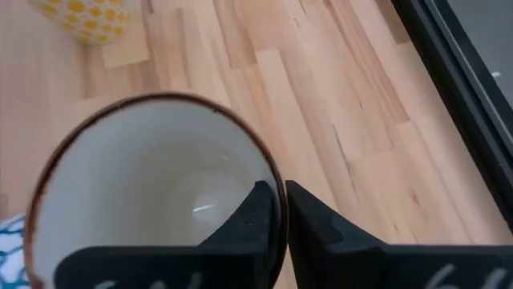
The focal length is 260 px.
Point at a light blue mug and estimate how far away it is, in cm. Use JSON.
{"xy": [13, 229], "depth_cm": 13.7}
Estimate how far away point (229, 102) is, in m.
0.232
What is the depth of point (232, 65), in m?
0.242
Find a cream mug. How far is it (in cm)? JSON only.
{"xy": [152, 172], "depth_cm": 13.1}
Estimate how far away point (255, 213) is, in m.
0.074
